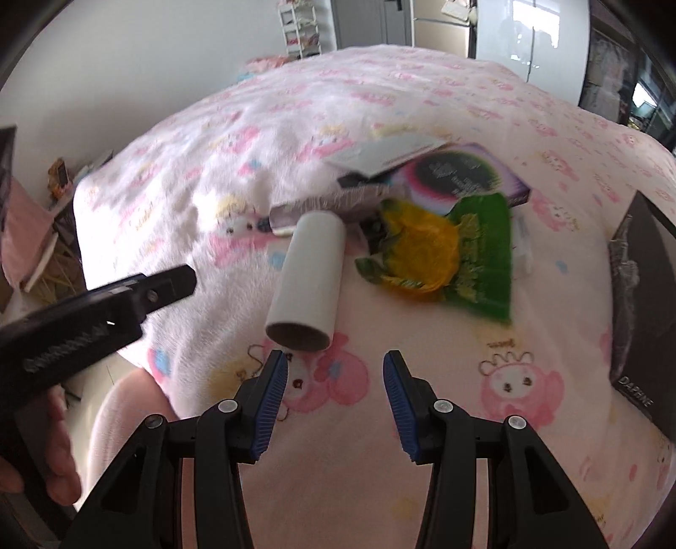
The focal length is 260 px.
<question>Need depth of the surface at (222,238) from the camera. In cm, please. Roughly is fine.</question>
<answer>23 centimeters</answer>
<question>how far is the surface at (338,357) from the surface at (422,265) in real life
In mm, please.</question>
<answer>85 millimeters</answer>
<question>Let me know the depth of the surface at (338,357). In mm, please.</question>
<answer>164 millimeters</answer>
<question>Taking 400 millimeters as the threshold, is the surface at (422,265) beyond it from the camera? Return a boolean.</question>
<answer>False</answer>
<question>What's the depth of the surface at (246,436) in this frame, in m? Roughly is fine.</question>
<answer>0.07 meters</answer>
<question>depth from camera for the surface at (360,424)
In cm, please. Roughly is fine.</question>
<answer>14 centimeters</answer>
